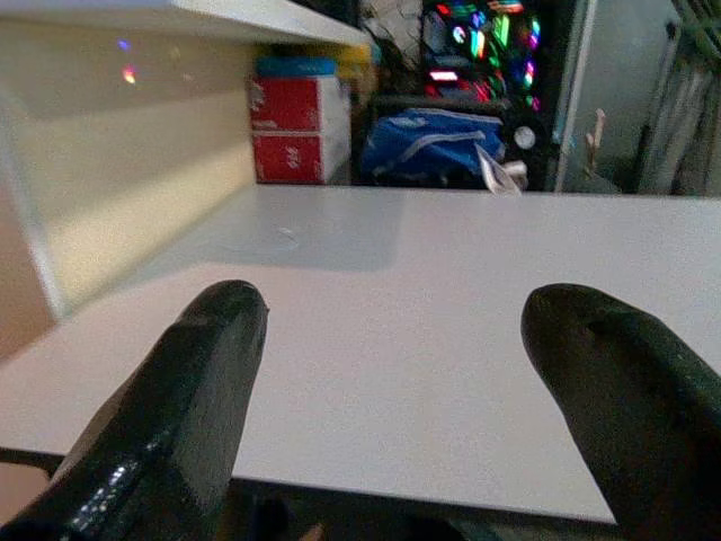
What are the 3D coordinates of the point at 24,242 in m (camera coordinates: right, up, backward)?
(-0.330, 0.021, -0.443)

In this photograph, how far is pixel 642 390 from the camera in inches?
2.64

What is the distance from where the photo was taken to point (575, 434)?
0.284ft

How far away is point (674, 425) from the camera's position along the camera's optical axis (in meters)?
0.062

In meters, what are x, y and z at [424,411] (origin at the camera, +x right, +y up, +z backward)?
(0.044, -0.104, -0.319)

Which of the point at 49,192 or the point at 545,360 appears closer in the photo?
the point at 545,360

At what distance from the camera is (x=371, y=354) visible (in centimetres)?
37.8

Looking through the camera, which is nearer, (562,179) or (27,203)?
(27,203)

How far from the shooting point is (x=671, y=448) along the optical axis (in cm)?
6.2

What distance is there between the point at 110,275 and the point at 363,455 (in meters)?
0.371

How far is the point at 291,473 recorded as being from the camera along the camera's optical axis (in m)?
0.277

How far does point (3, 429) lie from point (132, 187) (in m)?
0.297

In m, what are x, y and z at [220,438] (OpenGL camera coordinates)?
(-0.022, -0.028, -0.072)

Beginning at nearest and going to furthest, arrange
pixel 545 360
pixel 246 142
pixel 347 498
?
pixel 545 360 < pixel 347 498 < pixel 246 142

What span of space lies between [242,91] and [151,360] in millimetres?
843

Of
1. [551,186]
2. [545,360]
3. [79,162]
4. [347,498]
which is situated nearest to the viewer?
[545,360]

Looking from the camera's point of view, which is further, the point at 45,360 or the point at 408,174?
the point at 408,174

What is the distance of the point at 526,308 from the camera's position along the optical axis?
101 millimetres

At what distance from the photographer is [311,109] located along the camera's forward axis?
33.19 inches

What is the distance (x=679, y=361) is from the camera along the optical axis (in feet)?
0.218

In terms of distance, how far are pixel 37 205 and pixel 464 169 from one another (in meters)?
0.693

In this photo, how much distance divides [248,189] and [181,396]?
819 mm
